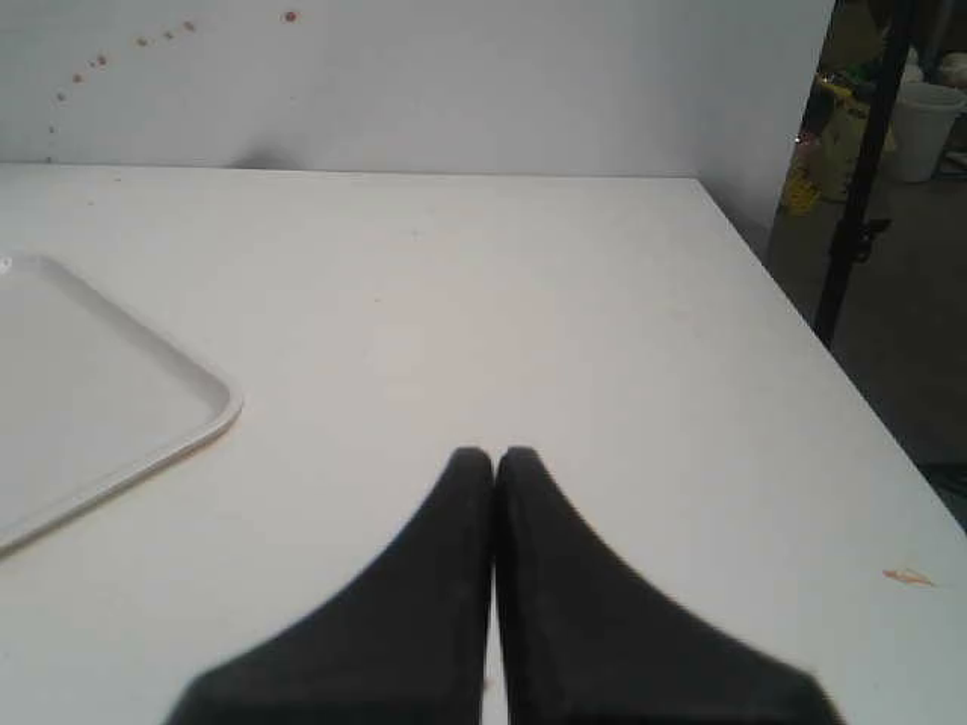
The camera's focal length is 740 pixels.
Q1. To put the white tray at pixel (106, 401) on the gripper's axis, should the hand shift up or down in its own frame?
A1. down

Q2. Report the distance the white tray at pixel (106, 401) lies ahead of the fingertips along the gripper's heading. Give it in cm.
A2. 27.9 centimeters

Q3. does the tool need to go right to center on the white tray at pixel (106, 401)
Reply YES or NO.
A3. NO

